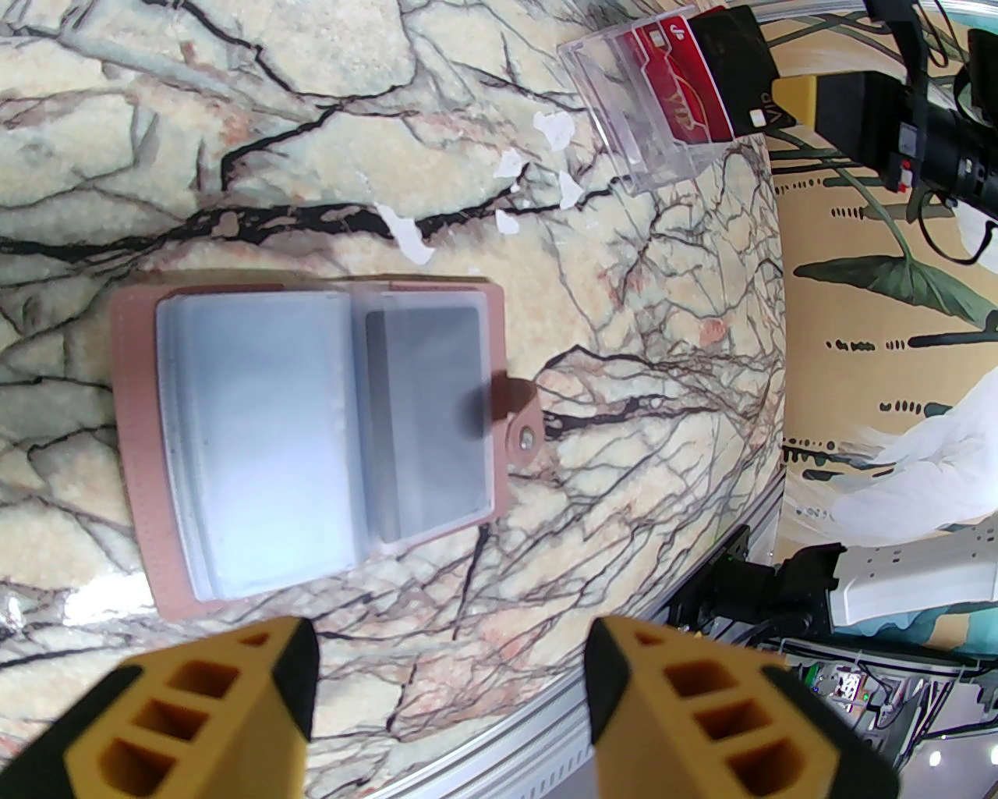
If a box is put right beside the red card near (687, 85) on its left-hand side in the picture, is it horizontally closer to the dark card near (423, 421) than the red card near (687, 85) is?
Answer: yes
Would it be a mistake to describe the dark card near (423, 421) as being to the left of the red card near (687, 85) in this photo?
Answer: no
Which way should I slide the picture under the crop box to centre the open card holder near (137, 437), left or right?
Answer: right
If you crop this photo a little at a time from the top edge, which of the dark card near (423, 421) or the red card near (687, 85) gets cut off first?
Answer: the red card
